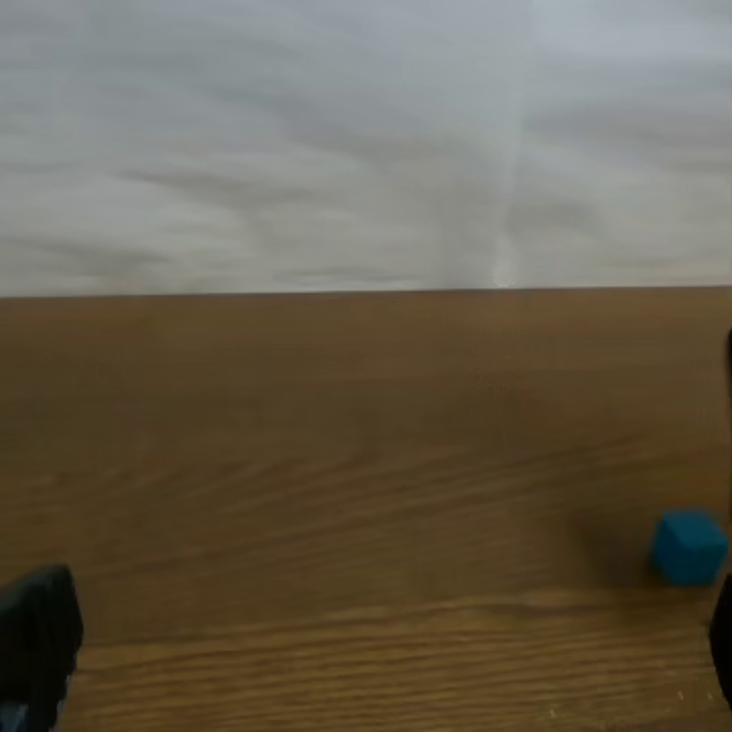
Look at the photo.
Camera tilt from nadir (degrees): 61
